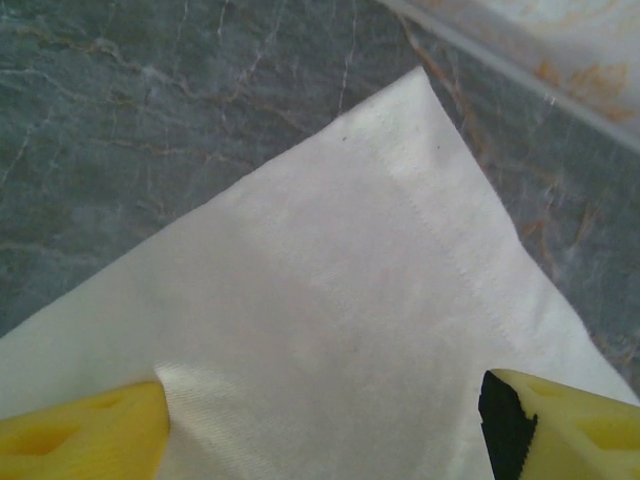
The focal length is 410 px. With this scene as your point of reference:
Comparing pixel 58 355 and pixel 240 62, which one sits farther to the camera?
pixel 240 62

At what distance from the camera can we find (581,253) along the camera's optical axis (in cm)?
13.0

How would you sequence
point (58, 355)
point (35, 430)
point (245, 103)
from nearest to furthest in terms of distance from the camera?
point (35, 430) → point (58, 355) → point (245, 103)

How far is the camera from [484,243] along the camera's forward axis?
0.123 meters

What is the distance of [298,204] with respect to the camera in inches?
4.46

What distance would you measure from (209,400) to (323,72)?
0.313ft

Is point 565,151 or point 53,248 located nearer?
point 53,248

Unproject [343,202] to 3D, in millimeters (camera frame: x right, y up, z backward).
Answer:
(6, 11, -116)

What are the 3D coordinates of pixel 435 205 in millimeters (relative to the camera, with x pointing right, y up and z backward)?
(34, 10, -122)

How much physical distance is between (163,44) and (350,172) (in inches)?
2.48

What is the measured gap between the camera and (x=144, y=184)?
10.6cm

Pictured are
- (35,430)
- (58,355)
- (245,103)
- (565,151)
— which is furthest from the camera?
(565,151)

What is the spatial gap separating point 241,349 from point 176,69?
0.077m

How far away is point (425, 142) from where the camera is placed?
125 mm

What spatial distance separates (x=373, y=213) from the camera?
11.7cm

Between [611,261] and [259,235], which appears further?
[611,261]

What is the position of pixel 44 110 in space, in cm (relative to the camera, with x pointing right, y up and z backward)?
(-7.0, 3.3, -10.4)

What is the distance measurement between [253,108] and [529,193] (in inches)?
3.48

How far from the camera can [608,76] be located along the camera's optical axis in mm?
141

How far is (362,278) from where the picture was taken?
113mm

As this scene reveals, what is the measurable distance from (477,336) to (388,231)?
3.9 cm

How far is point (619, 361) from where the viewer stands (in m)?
0.126

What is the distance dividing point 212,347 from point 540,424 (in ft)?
0.236
